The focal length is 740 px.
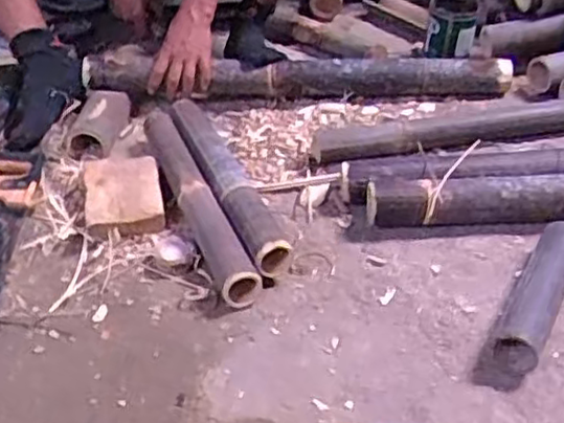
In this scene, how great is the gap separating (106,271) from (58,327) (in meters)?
0.117

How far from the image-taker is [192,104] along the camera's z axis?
138.3 centimetres

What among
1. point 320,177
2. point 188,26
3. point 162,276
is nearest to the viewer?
point 162,276

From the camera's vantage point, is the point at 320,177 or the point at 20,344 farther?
the point at 320,177

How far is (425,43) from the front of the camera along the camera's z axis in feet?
5.171

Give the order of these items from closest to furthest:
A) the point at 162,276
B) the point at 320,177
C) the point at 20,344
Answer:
the point at 20,344 → the point at 162,276 → the point at 320,177

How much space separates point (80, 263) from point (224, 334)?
26.5 cm

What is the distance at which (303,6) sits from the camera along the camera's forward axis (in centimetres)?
169.5

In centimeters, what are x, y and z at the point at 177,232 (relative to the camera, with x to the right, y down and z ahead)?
(-15.6, 3.2, 110.8)

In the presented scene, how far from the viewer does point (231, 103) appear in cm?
142.7

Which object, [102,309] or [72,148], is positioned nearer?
[102,309]

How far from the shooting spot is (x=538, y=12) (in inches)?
59.35

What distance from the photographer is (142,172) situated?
1200 mm

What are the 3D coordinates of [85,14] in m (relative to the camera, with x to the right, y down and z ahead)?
(-0.399, -0.400, 1.513)

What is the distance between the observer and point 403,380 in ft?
2.897

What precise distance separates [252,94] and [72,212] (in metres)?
0.446

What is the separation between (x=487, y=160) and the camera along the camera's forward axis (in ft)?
3.813

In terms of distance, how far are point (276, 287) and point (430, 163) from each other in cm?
33.1

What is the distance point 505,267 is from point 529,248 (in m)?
0.046

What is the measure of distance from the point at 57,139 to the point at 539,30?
38.62 inches

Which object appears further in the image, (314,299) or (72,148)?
(72,148)

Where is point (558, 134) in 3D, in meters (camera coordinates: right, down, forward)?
(0.494, -0.138, 1.308)

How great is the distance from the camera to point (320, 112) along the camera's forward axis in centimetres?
141.8
